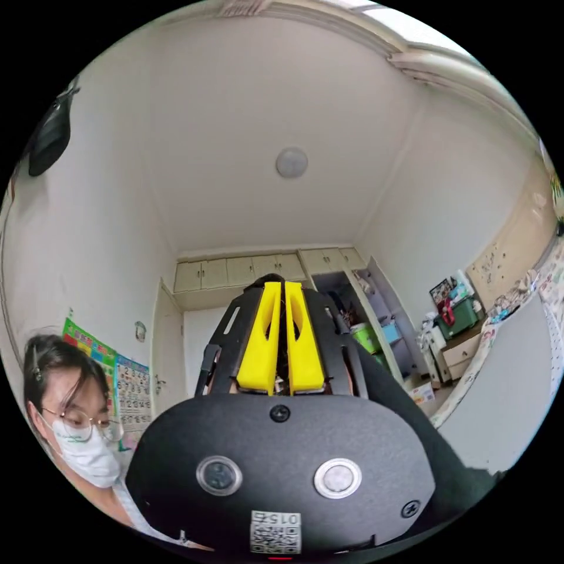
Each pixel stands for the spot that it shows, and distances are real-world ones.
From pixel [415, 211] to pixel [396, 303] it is 5.0 feet.
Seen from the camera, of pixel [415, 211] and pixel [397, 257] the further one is pixel [397, 257].
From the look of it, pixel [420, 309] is 6.5 feet from the camera.
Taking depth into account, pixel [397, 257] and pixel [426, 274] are 2.0 feet apart.
